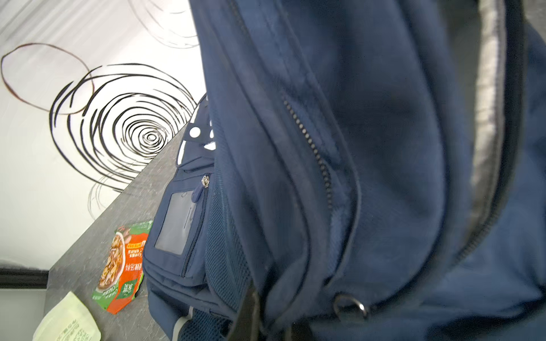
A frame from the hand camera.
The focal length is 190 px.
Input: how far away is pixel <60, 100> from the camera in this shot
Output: 38.3 cm
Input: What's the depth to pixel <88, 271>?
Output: 40.4 cm
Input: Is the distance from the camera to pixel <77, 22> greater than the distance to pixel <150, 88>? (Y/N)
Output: N
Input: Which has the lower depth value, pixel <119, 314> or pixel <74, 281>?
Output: pixel <119, 314>
